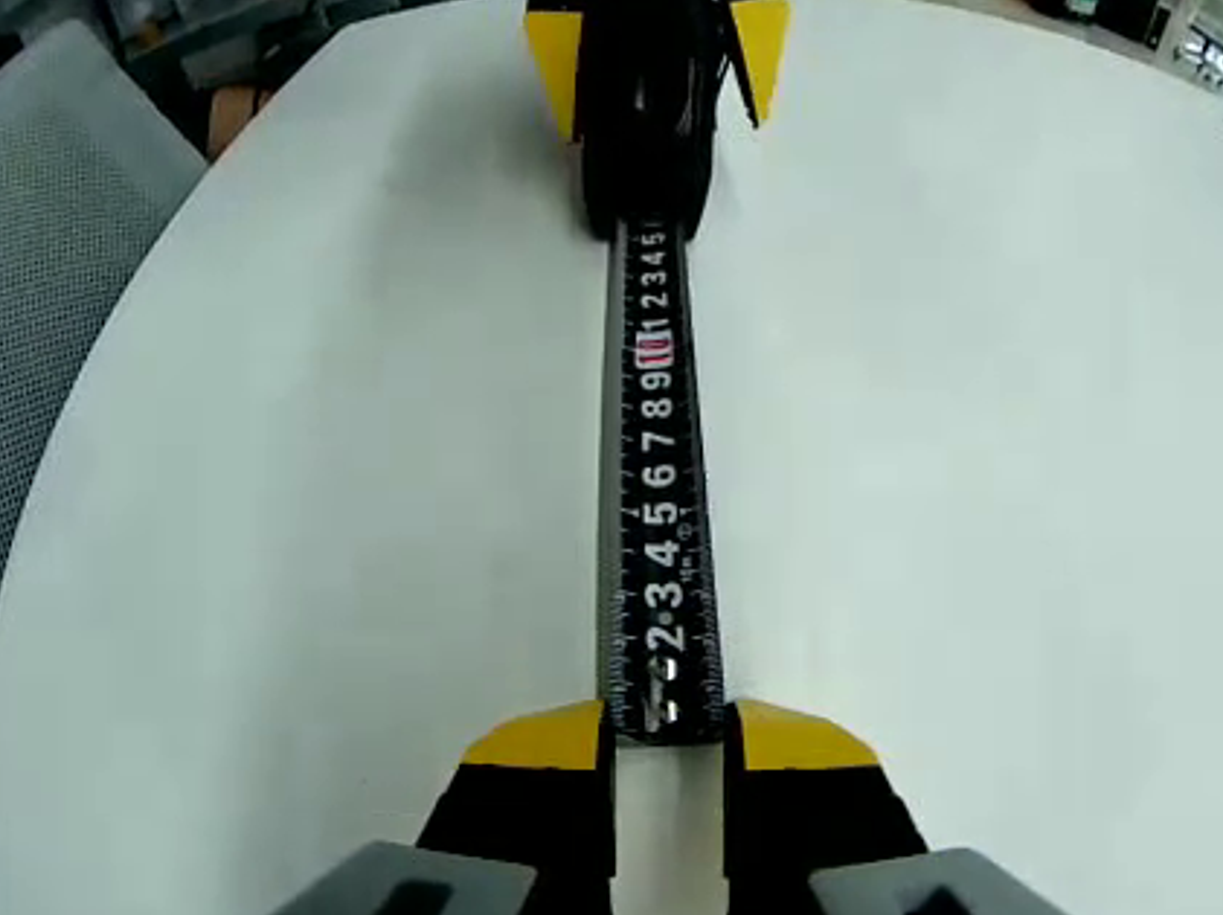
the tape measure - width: 23 millimetres.
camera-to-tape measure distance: 119 millimetres.
